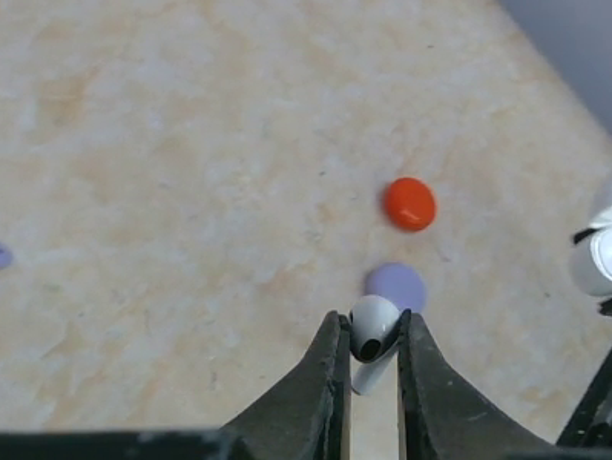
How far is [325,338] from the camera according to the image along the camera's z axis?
125 millimetres

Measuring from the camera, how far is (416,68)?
62.2cm

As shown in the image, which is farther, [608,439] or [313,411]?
[608,439]

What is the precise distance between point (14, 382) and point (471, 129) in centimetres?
46.8

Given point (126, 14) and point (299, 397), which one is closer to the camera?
point (299, 397)

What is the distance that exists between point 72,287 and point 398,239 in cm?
25.7

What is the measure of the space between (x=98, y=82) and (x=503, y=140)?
1.315 feet

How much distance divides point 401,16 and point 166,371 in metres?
0.455

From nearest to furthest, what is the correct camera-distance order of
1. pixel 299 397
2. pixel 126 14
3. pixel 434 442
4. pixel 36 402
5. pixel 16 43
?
pixel 434 442 < pixel 299 397 < pixel 36 402 < pixel 16 43 < pixel 126 14

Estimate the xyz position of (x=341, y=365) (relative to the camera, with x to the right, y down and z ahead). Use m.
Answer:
(0.007, 0.025, 0.109)

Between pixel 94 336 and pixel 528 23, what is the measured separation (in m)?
0.672

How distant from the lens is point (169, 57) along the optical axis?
500 millimetres

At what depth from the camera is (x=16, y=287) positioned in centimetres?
38.0

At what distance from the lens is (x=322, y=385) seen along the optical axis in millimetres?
97

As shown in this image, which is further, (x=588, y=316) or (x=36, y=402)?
(x=588, y=316)

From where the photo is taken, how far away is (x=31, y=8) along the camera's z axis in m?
0.470

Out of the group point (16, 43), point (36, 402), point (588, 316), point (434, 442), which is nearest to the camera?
point (434, 442)

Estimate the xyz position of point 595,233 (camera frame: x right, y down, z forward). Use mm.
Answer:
(97, 1, 191)

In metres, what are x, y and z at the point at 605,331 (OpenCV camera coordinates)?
(0.300, 0.102, 0.568)

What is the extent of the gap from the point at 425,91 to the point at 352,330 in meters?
0.515

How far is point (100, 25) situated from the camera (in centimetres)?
48.7

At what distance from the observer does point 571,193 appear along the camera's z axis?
639mm

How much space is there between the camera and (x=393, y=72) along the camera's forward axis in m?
0.603
